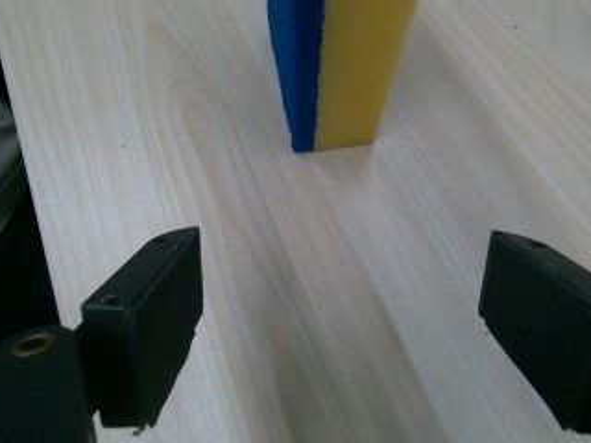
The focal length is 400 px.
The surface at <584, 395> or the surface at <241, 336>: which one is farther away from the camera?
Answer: I'd go with the surface at <241, 336>.
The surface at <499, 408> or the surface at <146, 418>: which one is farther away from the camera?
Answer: I'd go with the surface at <499, 408>.
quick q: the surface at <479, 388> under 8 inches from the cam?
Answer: Yes
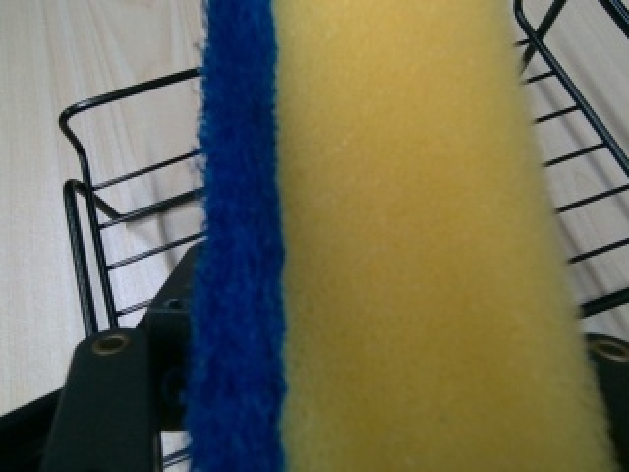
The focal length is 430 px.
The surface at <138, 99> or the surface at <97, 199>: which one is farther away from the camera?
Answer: I'd go with the surface at <138, 99>.
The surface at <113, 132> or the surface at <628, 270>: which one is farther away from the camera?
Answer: I'd go with the surface at <113, 132>.
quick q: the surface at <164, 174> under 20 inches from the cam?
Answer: Yes
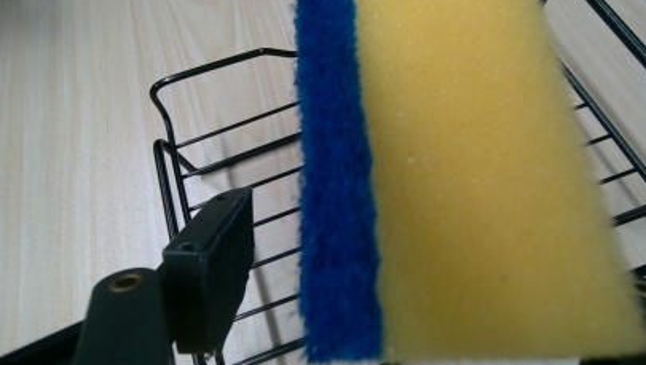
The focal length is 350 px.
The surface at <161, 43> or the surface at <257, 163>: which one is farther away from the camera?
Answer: I'd go with the surface at <161, 43>.
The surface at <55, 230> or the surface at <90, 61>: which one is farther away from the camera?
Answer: I'd go with the surface at <90, 61>.
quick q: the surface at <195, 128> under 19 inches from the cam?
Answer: Yes
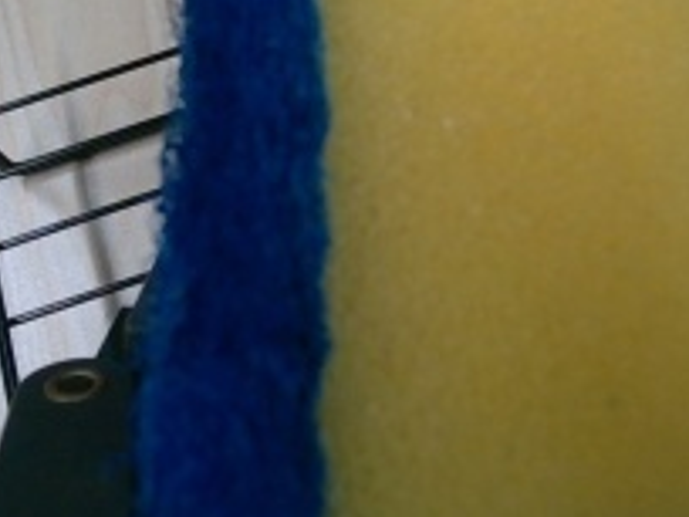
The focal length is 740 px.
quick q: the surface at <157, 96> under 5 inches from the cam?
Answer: No
